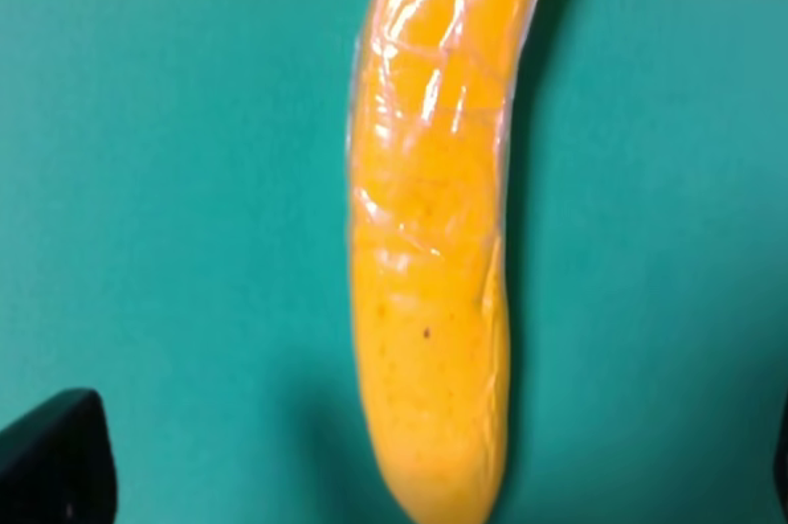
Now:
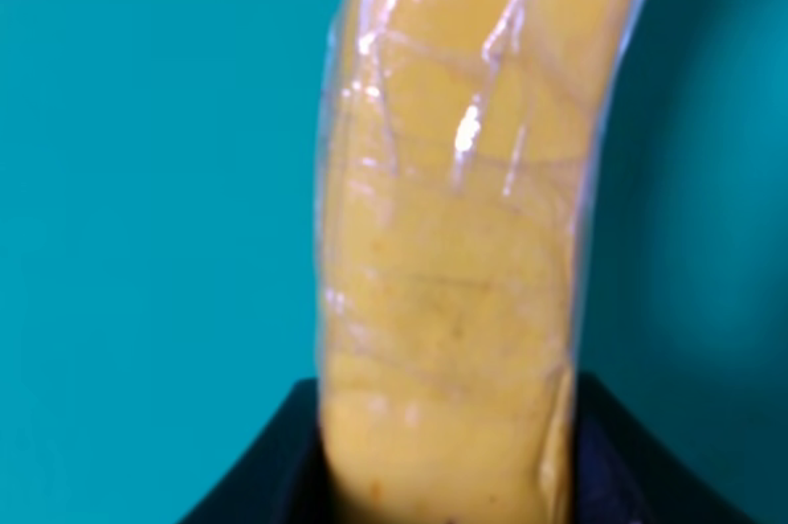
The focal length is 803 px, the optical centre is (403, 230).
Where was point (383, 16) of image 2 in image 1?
moved
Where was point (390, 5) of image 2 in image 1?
moved
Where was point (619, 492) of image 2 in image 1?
on the gripper
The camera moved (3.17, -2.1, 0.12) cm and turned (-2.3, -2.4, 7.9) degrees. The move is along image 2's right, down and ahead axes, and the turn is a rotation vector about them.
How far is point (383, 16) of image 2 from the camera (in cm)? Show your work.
In image 1: it moved, so can't triangulate
Depth by eye ≈ 9.5 cm
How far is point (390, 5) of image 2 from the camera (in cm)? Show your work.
In image 1: it moved, so can't triangulate
Depth by eye ≈ 9.5 cm
